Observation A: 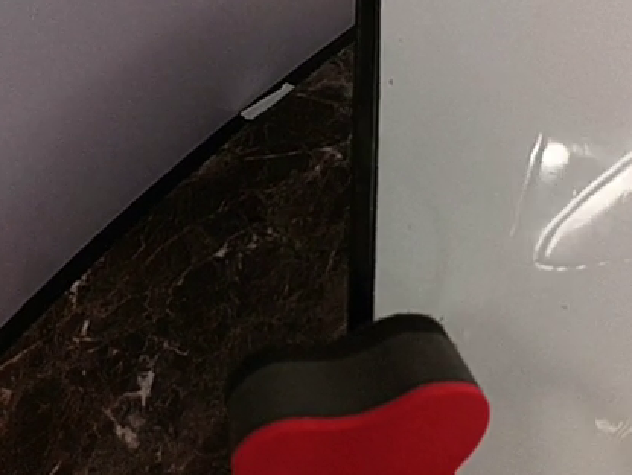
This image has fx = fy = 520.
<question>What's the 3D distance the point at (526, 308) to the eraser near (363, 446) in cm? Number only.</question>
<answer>6.7</answer>
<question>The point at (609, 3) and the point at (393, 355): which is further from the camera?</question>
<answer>point at (609, 3)</answer>
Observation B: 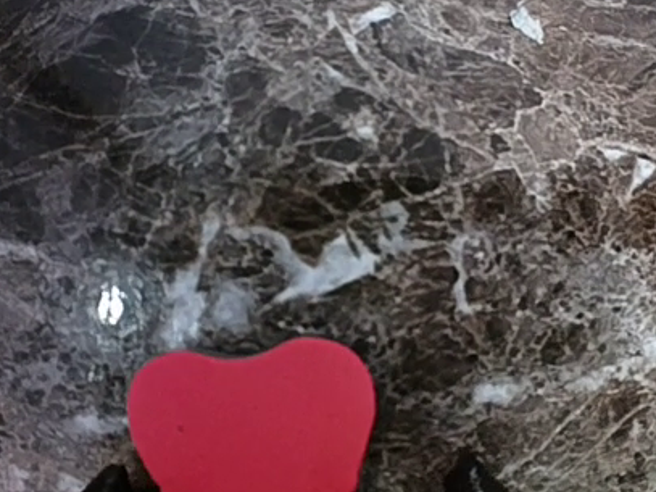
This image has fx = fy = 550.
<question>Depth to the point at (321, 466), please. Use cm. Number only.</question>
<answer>8.2</answer>
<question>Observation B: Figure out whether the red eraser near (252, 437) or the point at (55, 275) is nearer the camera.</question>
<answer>red eraser near (252, 437)</answer>
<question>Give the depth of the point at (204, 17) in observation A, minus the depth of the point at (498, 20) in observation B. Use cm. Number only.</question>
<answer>25.0</answer>
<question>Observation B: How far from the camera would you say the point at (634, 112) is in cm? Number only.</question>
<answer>11.4</answer>
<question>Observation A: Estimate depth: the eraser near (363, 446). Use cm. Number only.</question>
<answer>7.0</answer>
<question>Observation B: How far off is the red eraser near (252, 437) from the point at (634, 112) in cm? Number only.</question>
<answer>10.8</answer>
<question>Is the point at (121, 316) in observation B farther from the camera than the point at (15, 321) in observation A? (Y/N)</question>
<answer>N.</answer>
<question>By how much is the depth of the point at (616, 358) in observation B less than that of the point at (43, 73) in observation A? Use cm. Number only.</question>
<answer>15.7</answer>
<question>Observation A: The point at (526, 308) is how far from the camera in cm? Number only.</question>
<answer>11.9</answer>
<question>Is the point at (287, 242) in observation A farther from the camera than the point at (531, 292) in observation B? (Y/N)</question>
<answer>Y.</answer>
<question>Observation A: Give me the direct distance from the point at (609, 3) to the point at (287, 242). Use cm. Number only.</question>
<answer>23.4</answer>
